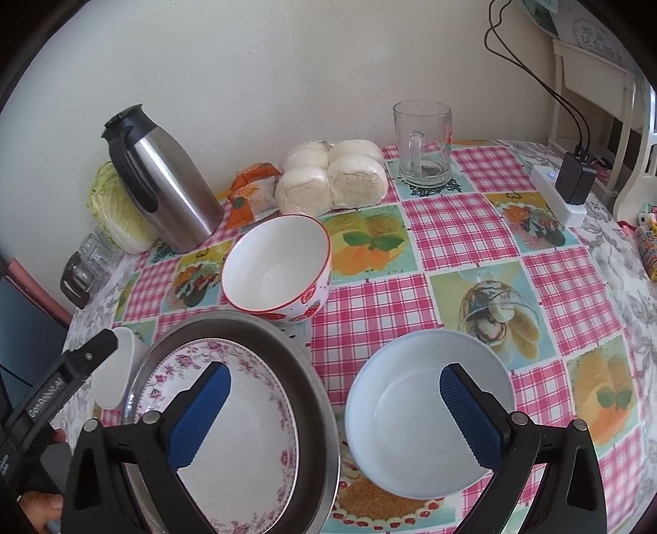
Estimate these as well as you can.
How far does the surface at x=308, y=114 lie from the point of view of this shot?
A: 590 mm
B: 392 mm
B

Report the depth difference of the surface at x=147, y=252 with respect to the surface at x=449, y=469.
A: 316 mm
B: 624 mm
C: 160 mm
D: 1231 mm
A

depth check: the pale round bowl at pixel x=415, y=419 beyond the red-rimmed strawberry bowl at pixel x=279, y=267?
A: Yes
B: No
B

Calculate the distance from the pale round bowl at pixel x=415, y=419 to the wide steel basin at pixel x=312, y=394.
A: 150 mm
B: 77 mm
B

Does the gap between the lens and the checked tablecloth at pixel x=452, y=222 exceed 200 mm?
A: Yes
B: No
A

Is the floral-rimmed plate at pixel x=230, y=436 more than 310 mm from where the picture was taken?
A: No
B: Yes
A

Tell me the distance from the camera to the surface at x=191, y=408.
A: 73 mm
B: 34 mm
C: 49 mm
D: 23 mm
A

